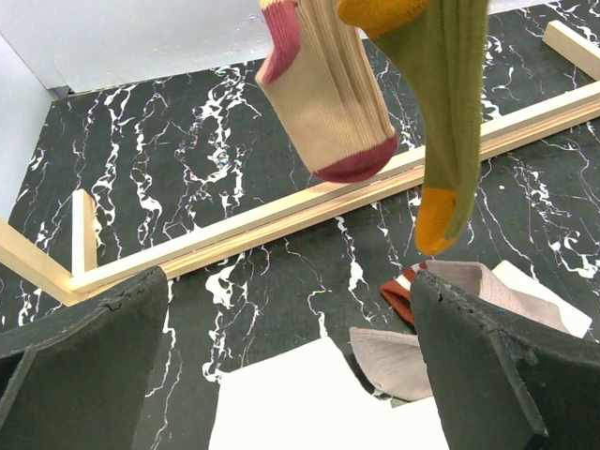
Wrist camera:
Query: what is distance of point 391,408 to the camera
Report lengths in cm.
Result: 29.8 cm.
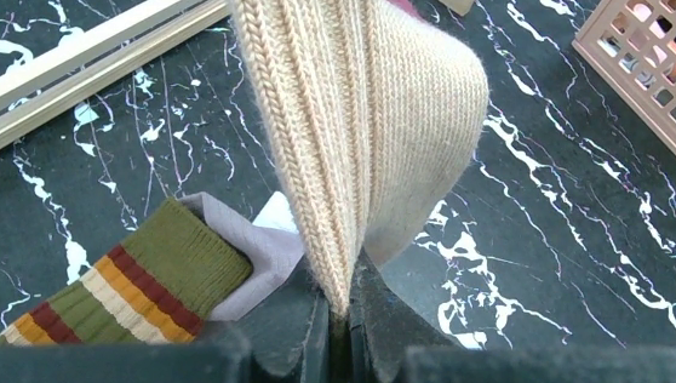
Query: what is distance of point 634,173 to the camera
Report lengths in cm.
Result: 42.1 cm.
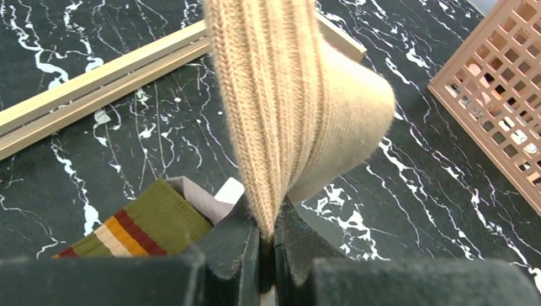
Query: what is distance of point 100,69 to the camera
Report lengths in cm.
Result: 33.7 cm.
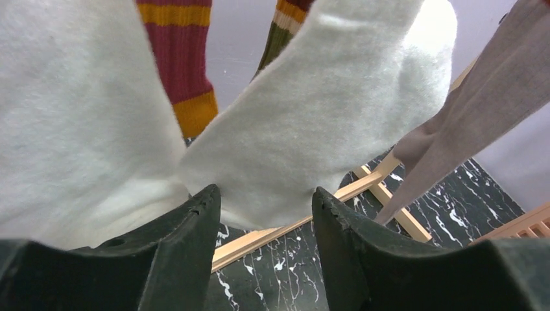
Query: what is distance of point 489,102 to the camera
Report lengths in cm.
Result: 14.5 cm.
